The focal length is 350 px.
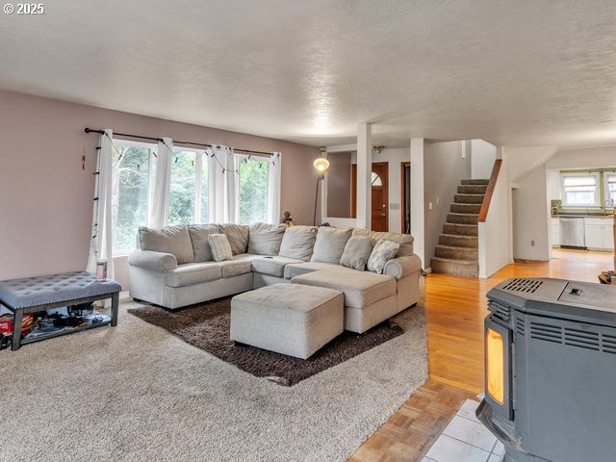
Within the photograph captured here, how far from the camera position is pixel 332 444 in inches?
66.1

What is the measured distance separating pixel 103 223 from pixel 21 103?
1.46 metres

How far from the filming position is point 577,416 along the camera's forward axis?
3.71ft

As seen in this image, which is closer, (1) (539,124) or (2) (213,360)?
(2) (213,360)

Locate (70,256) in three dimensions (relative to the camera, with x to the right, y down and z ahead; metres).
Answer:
(-2.73, 0.29, 4.06)

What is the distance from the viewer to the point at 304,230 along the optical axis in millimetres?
4980

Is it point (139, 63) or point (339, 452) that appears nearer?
point (339, 452)

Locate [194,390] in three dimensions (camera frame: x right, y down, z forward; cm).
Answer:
(-70, 98, 218)

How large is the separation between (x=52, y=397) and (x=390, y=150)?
6.80 metres

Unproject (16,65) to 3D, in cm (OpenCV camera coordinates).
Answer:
(-240, -136, 290)

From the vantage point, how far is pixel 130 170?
4.63 m

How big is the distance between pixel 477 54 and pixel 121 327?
3841mm

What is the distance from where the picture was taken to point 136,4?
2014 millimetres

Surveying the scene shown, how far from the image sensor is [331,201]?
25.9ft

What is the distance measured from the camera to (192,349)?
9.22 feet

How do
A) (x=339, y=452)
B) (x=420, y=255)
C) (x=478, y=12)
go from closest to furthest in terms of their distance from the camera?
(x=339, y=452) → (x=478, y=12) → (x=420, y=255)

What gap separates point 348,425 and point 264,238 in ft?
11.9

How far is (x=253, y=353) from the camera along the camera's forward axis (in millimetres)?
2709

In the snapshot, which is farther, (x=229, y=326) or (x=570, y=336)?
(x=229, y=326)

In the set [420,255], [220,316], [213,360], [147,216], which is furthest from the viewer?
[420,255]

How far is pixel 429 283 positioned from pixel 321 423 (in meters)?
4.05

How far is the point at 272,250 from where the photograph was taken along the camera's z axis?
16.8 feet

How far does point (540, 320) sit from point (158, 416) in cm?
188
